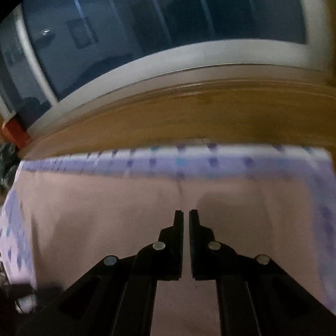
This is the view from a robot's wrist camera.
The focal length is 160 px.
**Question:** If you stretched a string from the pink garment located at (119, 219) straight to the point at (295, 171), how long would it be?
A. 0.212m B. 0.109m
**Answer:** A. 0.212m

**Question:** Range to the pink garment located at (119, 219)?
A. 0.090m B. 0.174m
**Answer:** B. 0.174m

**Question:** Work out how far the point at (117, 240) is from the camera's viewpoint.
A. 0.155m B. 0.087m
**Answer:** A. 0.155m

